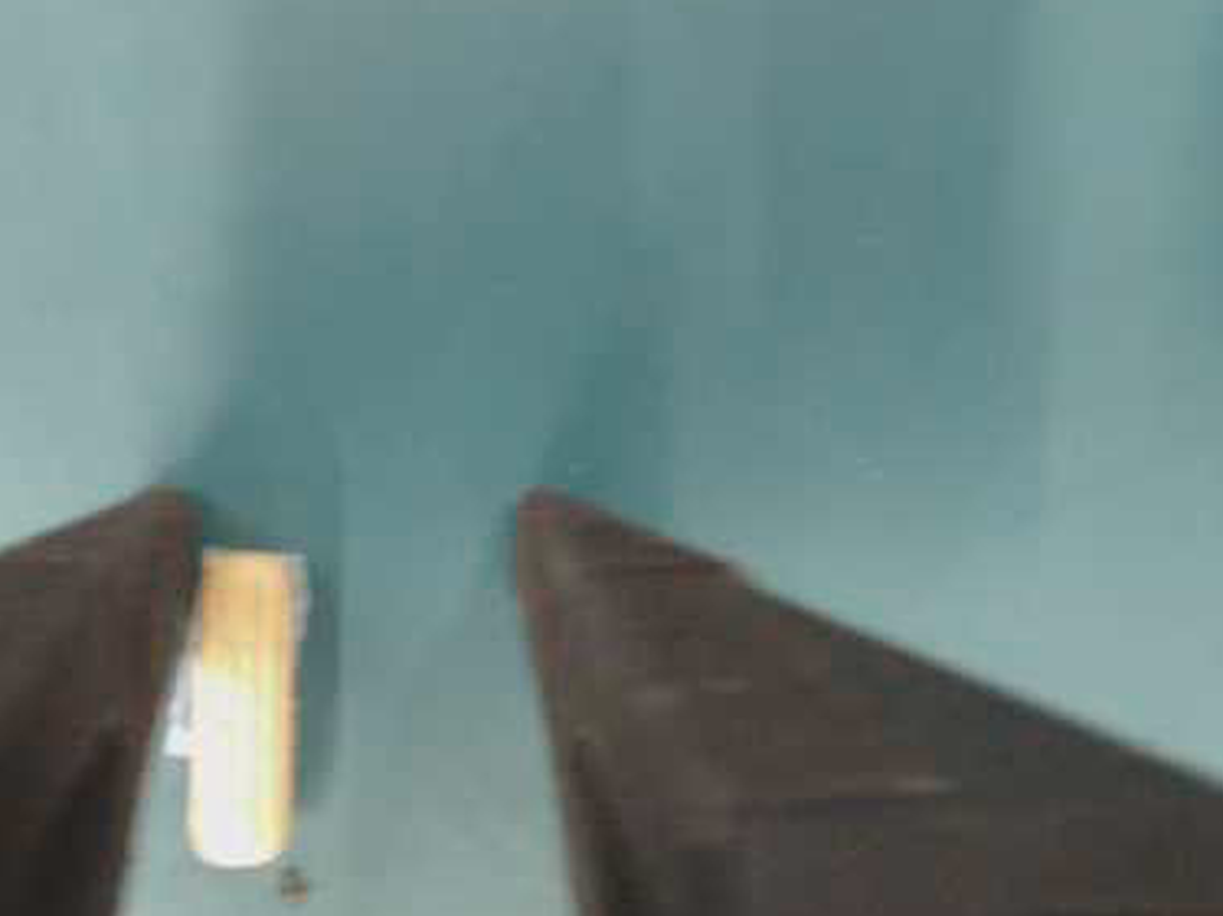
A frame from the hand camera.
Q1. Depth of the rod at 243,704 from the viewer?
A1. 15.3 cm

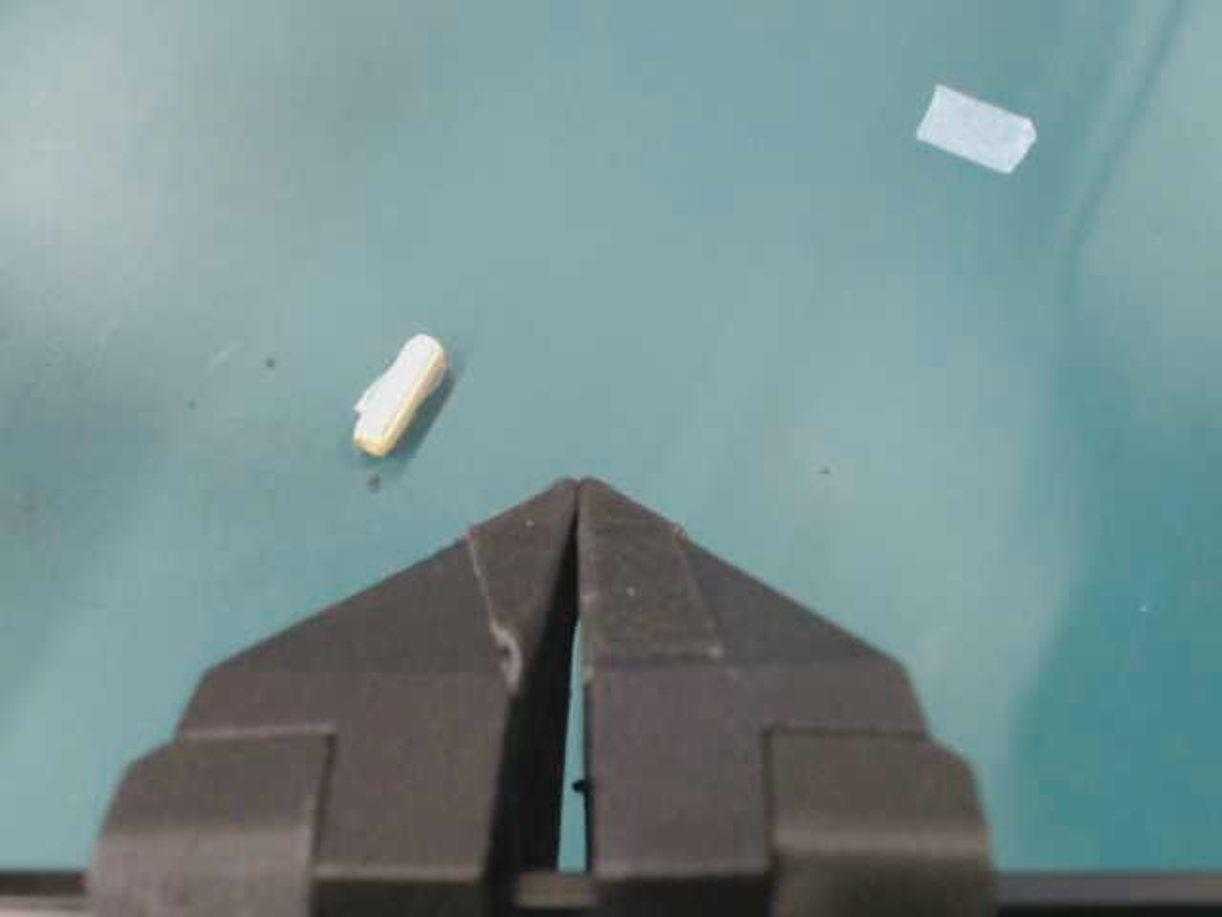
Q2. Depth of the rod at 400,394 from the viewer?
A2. 22.3 cm

